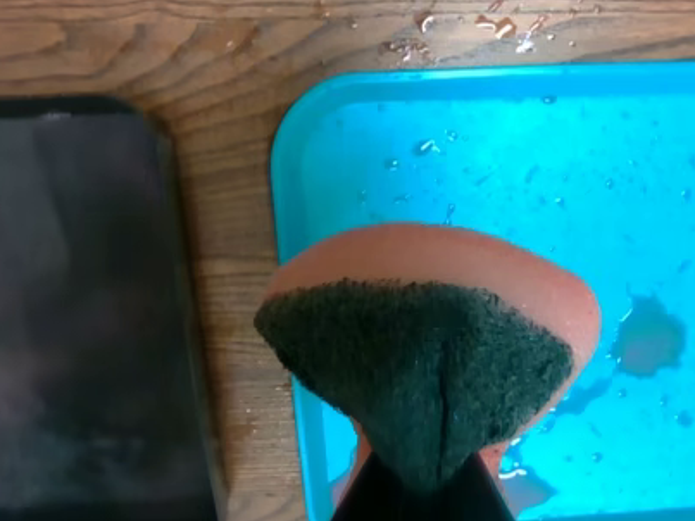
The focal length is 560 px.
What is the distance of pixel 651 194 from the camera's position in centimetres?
29.9

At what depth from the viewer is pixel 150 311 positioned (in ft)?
1.094

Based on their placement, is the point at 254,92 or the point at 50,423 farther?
the point at 50,423

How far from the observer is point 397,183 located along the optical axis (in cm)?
30.7

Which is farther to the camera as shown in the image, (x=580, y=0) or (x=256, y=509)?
(x=256, y=509)

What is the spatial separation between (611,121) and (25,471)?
402 millimetres

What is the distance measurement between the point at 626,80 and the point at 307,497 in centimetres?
30.5

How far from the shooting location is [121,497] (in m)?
0.368

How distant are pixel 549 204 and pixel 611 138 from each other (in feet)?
0.160

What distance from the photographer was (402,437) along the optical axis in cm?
7.4

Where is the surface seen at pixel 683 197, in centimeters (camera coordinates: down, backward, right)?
(-3.6, -29.9, 19.3)

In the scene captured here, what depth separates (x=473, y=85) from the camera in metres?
0.286

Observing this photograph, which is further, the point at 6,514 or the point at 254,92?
the point at 6,514

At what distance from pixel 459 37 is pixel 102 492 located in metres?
0.344

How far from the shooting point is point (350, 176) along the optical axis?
1.007ft

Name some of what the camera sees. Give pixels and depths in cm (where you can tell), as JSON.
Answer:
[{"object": "black tray", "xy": [25, 320], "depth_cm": 33.8}, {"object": "sponge", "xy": [419, 344]}]

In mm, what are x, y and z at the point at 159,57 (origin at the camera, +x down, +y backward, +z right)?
(-103, -300, -94)

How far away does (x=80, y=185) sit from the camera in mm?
316
